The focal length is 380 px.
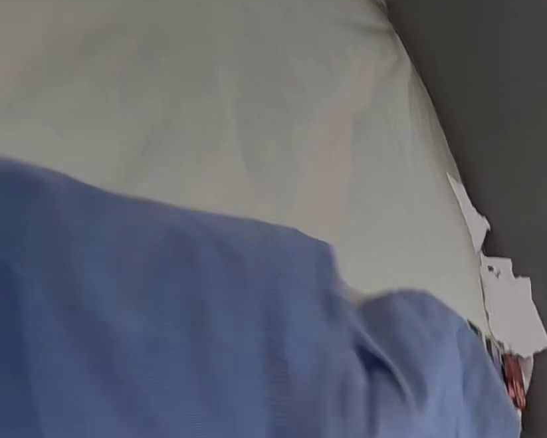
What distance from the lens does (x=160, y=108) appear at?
0.16m

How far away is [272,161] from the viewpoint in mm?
208

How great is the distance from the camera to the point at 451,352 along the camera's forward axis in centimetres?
16.7

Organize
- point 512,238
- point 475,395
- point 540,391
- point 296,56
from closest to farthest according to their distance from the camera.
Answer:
point 475,395 → point 296,56 → point 540,391 → point 512,238

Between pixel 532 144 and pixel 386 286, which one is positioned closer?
pixel 386 286

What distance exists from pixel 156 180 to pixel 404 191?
31.6 centimetres

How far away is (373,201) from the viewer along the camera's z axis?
1.022ft

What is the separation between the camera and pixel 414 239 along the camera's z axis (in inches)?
14.40

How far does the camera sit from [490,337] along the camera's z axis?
1.850 ft

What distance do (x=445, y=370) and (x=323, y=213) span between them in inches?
4.59

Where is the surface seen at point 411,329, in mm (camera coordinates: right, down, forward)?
(64, 49, 161)

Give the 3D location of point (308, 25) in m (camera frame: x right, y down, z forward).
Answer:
(0.031, -0.203, 0.369)

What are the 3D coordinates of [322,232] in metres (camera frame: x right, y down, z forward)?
(0.028, 0.008, 0.221)

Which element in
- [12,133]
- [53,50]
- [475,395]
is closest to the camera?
[12,133]

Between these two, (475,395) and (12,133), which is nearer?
(12,133)

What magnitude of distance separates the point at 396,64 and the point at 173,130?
0.68 m

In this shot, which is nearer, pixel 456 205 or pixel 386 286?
pixel 386 286

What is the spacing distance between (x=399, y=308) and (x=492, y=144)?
2.735 feet

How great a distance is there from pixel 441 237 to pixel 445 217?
0.08m

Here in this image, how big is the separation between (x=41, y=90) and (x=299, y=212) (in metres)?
0.14

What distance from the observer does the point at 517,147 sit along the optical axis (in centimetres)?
77.8

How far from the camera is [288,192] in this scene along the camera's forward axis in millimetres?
208

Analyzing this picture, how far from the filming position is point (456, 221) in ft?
1.99
